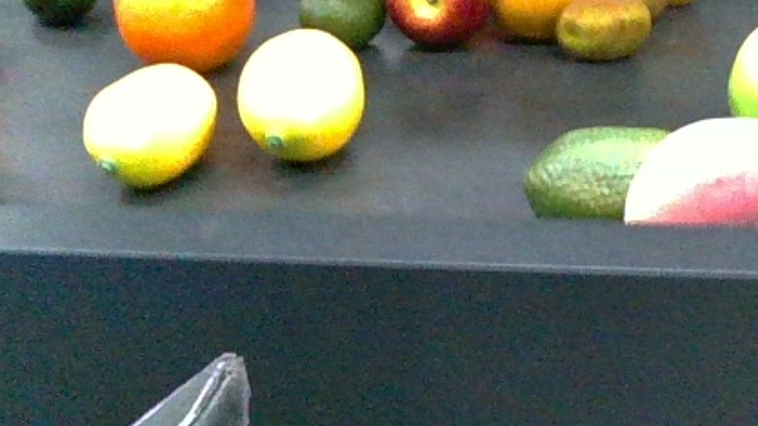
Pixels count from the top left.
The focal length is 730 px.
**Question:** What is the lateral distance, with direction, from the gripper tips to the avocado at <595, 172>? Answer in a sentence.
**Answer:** Measured left/right from the fingertips, the avocado at <595, 172> sits 0.041 metres right.

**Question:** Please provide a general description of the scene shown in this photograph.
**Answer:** Various pieces of fruit, including yellow lemons and an orange one, are spread across a dark surface. Other round and oval fruits in green, red and brown tones appear towards the back and the right side. The pointed tip of a grey object, likely part of the gripper, is visible at the bottom edge.

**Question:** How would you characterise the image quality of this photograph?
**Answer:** Grainy, with overexposed highlights.

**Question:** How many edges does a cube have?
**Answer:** A cube has twelve edges.

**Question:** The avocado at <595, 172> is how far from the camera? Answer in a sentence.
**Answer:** The camera's distance to the avocado at <595, 172> comes out to 0.304 metres.

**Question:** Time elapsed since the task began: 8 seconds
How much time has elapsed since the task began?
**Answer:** 8 seconds.

